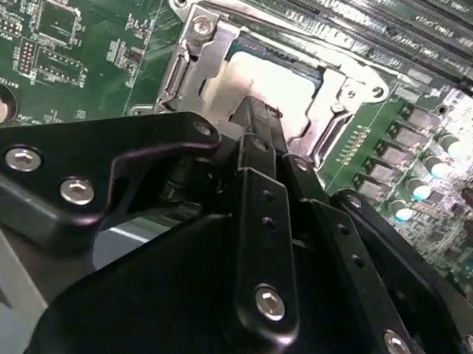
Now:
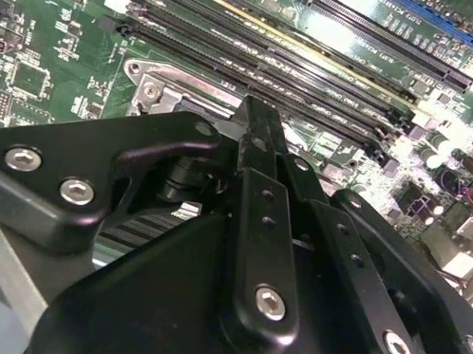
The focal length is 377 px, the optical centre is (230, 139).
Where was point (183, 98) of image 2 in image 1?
[241, 33]
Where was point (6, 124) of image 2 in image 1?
[32, 80]
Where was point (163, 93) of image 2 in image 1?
[217, 28]
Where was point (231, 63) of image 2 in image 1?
out of view
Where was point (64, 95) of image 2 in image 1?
[98, 39]
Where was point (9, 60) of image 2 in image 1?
out of view
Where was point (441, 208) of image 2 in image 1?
out of view
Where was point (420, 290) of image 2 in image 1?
on the gripper
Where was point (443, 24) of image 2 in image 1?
out of view
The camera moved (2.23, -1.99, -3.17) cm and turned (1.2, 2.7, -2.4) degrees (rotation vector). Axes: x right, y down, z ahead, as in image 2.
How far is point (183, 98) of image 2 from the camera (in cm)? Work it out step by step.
Match in image 1: (241, 33)
Lens distortion: small
Corrected for the turn = (241, 33) rotated by (-1.2, -2.7, 2.4) degrees = (227, 42)
Disparity in y = 42 − 98 = -56 px
Pixels from centre = 42 − 139 = -97 px
Depth = (focal length × move down − pixels from centre × move ahead) ÷ disparity = (377 × (-1.99) − (-97) × (-3.17)) ÷ (-56) = (-750.23 − 307.49) ÷ (-56) = -1057.72 ÷ (-56) = 18.9 cm
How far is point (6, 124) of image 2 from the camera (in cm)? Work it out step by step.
Match in image 1: (32, 80)
Lens distortion: small
Corrected for the turn = (32, 80) rotated by (-1.2, -2.7, 2.4) degrees = (12, 78)
Disparity in y = 78 − 124 = -46 px
Pixels from centre = 78 − 139 = -61 px
Depth = (focal length × move down − pixels from centre × move ahead) ÷ disparity = (377 × (-1.99) − (-61) × (-3.17)) ÷ (-46) = (-750.23 − 193.37) ÷ (-46) = -943.6 ÷ (-46) = 20.5 cm
